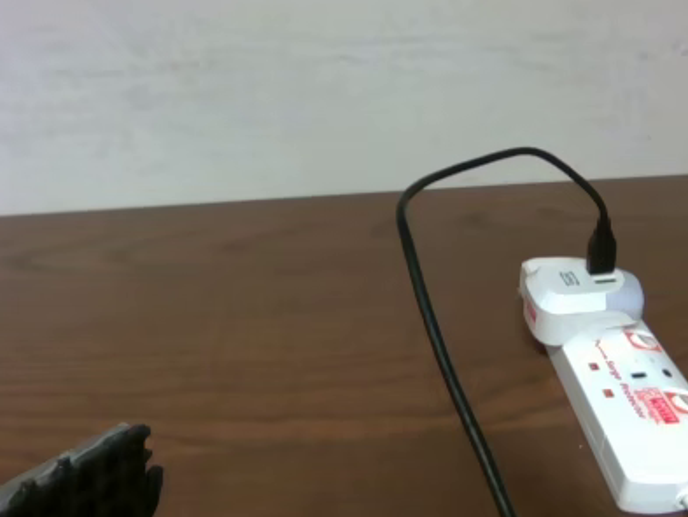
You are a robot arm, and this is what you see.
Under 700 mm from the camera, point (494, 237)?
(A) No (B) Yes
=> (B) Yes
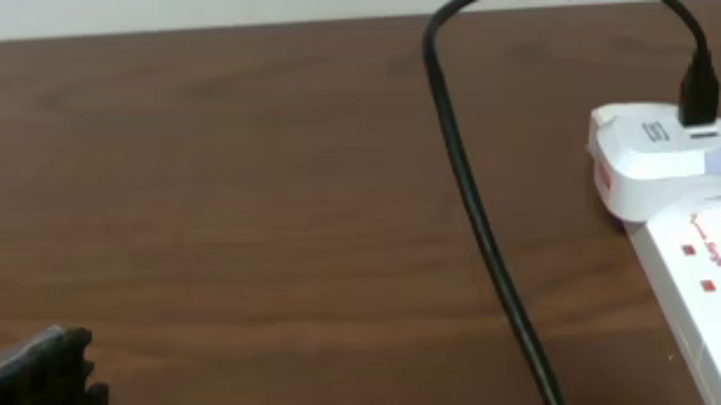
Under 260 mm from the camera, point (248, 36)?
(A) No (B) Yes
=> (A) No
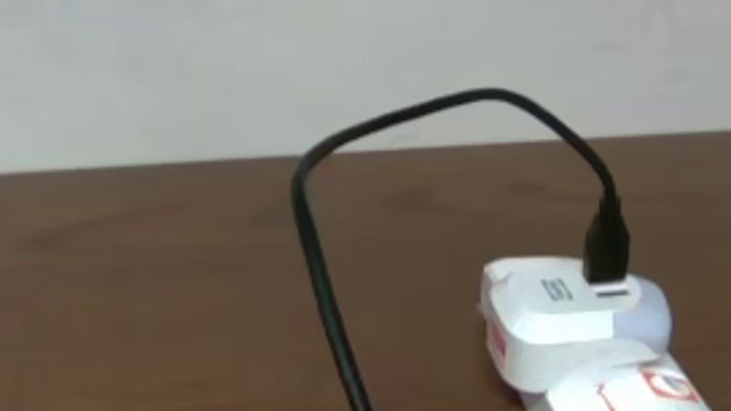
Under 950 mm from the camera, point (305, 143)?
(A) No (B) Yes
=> (B) Yes
